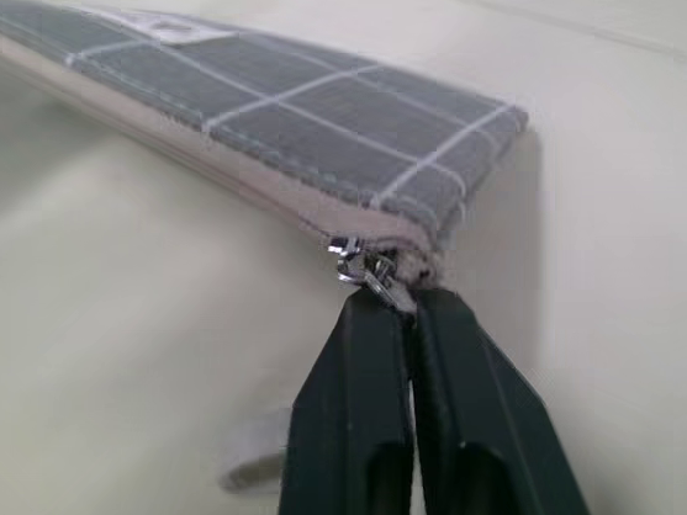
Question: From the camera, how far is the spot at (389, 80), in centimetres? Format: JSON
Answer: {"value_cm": 16.3}

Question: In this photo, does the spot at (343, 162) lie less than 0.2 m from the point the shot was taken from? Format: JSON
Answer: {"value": true}

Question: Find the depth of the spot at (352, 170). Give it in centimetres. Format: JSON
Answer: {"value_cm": 9.7}

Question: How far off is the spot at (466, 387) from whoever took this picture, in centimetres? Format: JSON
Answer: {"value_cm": 6.4}

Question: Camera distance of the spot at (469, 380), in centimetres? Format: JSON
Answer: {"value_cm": 6.5}

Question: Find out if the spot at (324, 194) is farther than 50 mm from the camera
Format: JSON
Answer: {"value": true}

